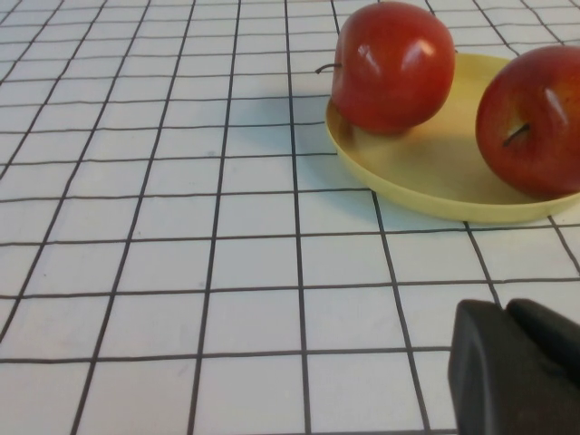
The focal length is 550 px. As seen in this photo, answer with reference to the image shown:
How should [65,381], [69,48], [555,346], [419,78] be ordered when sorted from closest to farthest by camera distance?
1. [555,346]
2. [65,381]
3. [419,78]
4. [69,48]

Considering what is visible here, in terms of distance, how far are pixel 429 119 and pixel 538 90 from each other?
0.088m

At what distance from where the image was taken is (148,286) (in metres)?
0.286

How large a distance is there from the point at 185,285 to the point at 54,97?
241 mm

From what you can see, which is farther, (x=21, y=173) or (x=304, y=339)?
(x=21, y=173)

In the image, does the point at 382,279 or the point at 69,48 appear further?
the point at 69,48

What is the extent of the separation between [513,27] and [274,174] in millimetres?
308

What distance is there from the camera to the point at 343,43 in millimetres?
348

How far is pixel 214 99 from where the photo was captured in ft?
1.412

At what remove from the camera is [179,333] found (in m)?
0.264

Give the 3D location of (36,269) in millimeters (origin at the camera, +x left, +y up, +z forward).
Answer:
(134, -21, 297)

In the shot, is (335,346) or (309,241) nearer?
(335,346)

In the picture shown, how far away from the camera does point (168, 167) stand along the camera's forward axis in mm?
365

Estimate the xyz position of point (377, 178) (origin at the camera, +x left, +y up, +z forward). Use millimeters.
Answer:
(-52, 29, 317)

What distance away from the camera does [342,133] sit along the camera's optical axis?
0.371 m

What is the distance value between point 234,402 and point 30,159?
23.9 cm

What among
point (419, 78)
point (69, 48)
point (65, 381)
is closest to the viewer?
point (65, 381)

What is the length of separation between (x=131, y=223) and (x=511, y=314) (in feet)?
0.847

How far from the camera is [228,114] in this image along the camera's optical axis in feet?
1.354

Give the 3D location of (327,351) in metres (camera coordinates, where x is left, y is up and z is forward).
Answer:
(-0.019, -0.056, 0.254)

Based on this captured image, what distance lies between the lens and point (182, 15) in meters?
0.556

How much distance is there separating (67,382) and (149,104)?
24.5 centimetres

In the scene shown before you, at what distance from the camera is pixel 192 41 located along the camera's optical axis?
0.511m
